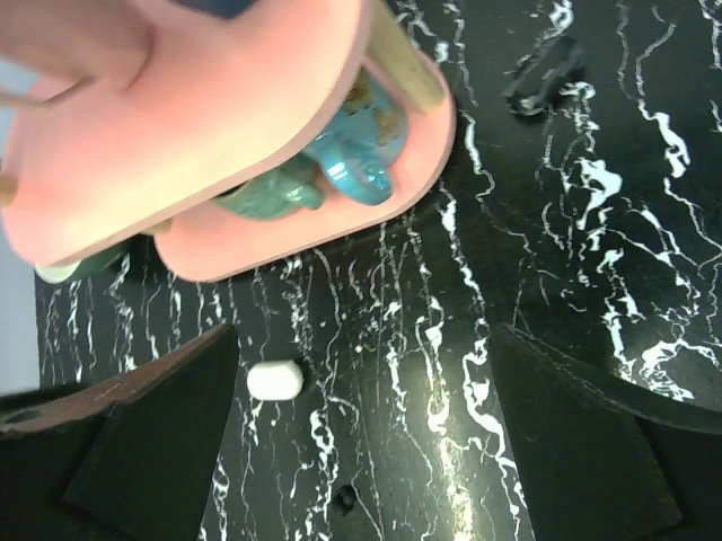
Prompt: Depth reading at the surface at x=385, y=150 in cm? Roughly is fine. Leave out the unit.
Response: 37

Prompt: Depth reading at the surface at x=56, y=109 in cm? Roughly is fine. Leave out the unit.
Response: 38

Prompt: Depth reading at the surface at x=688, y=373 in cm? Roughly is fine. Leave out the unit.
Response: 31

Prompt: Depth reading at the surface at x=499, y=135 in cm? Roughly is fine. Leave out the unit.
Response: 39

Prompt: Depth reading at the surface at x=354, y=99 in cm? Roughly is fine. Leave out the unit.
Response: 32

